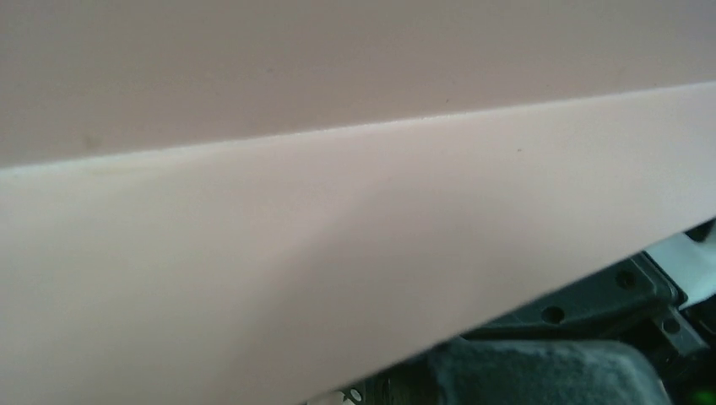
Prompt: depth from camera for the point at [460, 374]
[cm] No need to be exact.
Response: Approx. 3 centimetres.

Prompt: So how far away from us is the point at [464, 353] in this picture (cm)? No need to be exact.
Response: Approx. 3 centimetres.

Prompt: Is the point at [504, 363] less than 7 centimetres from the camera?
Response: Yep.

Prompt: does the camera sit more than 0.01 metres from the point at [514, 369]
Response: Yep.

